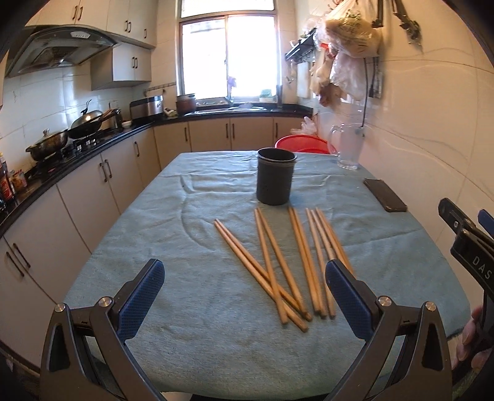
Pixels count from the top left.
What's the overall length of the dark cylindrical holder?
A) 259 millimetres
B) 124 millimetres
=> B
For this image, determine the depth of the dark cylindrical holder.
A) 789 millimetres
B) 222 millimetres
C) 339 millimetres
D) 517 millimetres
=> C
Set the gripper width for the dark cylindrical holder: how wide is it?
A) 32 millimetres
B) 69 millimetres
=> B
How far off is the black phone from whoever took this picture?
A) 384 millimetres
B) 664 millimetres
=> A
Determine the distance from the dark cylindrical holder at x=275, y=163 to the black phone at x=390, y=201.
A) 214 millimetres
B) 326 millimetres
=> B
